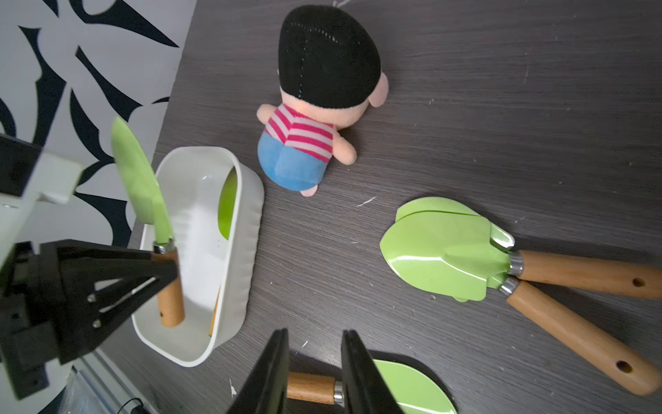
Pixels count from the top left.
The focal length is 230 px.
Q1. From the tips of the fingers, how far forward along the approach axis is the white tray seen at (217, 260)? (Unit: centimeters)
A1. About 21.7 centimetres

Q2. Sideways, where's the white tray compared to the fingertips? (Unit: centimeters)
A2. Left 15.7 centimetres

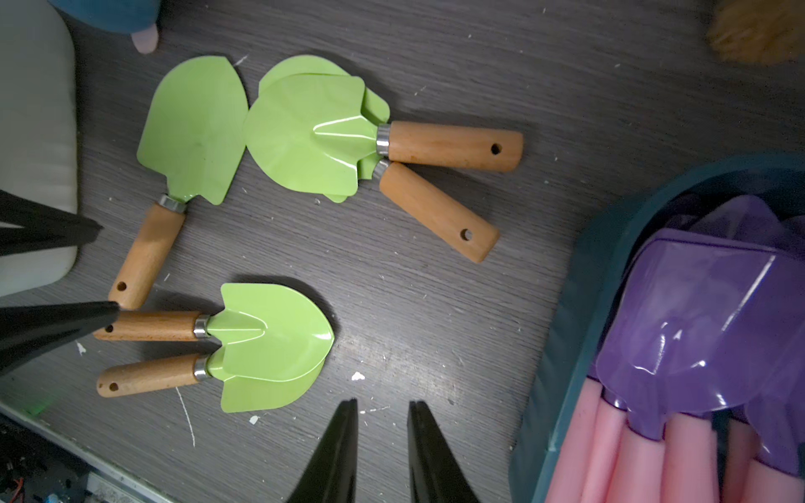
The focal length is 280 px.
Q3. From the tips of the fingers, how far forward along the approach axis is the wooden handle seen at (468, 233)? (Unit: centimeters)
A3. About 8.8 centimetres

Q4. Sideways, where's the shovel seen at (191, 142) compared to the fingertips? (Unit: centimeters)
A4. Left 15.4 centimetres

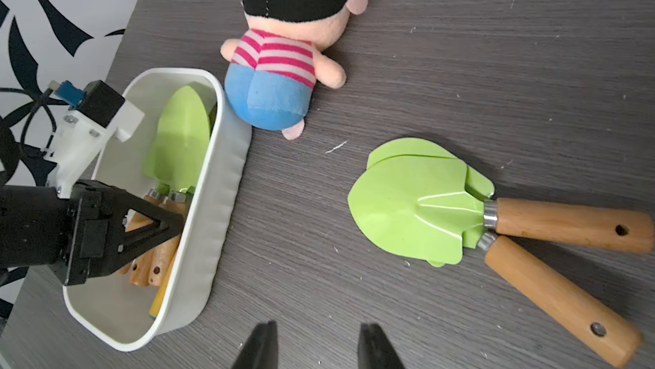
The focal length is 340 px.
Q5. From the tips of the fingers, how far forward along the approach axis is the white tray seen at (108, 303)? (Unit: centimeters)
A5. About 17.9 centimetres

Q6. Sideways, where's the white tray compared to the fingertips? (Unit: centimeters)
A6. Left 22.1 centimetres

